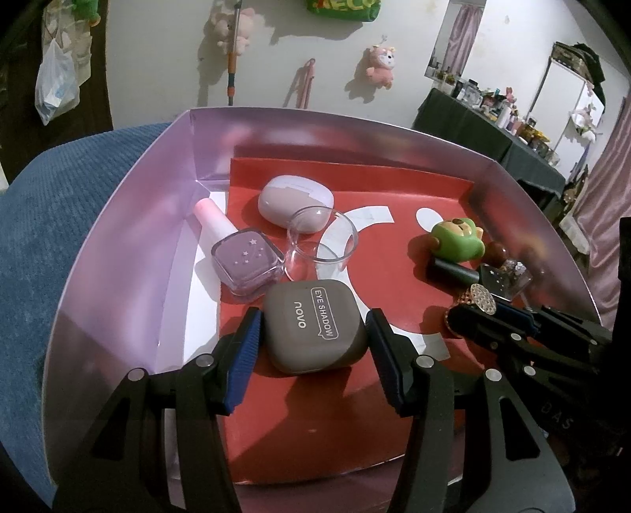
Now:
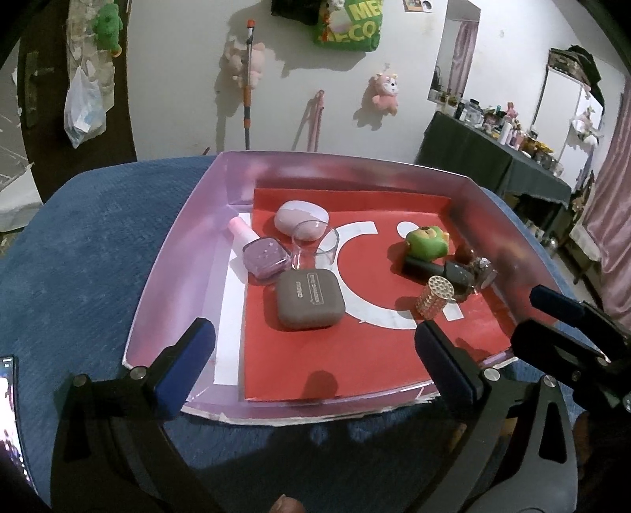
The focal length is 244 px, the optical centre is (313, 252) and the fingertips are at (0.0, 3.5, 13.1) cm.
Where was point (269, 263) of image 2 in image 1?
[251, 272]
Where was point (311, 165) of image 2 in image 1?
[308, 129]
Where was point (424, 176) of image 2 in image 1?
[445, 153]
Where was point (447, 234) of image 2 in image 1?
[480, 230]
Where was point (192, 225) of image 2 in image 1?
[145, 209]
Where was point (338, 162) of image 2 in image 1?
[342, 126]
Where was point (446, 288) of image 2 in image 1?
[490, 303]
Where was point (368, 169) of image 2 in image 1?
[379, 138]
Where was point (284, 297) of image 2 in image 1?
[278, 327]
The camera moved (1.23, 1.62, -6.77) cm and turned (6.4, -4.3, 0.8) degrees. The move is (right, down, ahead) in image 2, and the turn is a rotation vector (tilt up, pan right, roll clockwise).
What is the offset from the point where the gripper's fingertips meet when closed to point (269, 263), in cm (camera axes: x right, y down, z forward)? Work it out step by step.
Match in image 1: (251, 272)
Lens distortion: small
Corrected for the turn = (251, 272) rotated by (-6.4, 4.3, -0.8) degrees = (270, 300)
Shift in y = 300 - 263 = 37 px
Pixels from centre = 300 - 252 = 48 px
Depth = (focal length * move down - pixels from centre * move ahead) / shift = (244 * 1.62 - 48 * (-6.77)) / 37 = (395.28 - (-324.96)) / 37 = 720.24 / 37 = 19.5 cm
Right of the camera = (x - centre x) * depth / focal length = (269 - 313) * 19.5 / 244 = -3.5 cm
Down from the camera = (y - centre y) * depth / focal length = (263 - 252) * 19.5 / 244 = 0.9 cm
From the fingertips = (right, down, depth) - fingertips = (-3.5, 0.9, 19.5) - (0.0, 3.5, 13.1) = (-3.5, -2.6, 6.4) cm
Between the fingers? no
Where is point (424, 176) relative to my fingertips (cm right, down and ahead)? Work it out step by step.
Match in image 1: (445, 153)
Lens distortion: too large to triangulate
Depth by eye: about 27.1 cm
Right of the camera: about 13.9 cm
Down from the camera: about -9.4 cm
From the fingertips = (right, down, depth) - fingertips = (13.9, -9.4, 27.1) - (0.0, 3.5, 13.1) = (13.9, -12.9, 14.0) cm
Between the fingers? no
